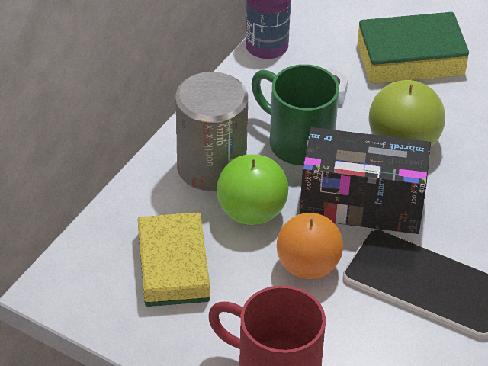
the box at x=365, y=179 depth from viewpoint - 1.51 meters
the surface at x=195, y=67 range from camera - 2.24 meters
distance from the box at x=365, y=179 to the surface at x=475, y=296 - 0.16 meters
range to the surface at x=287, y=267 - 1.49 meters
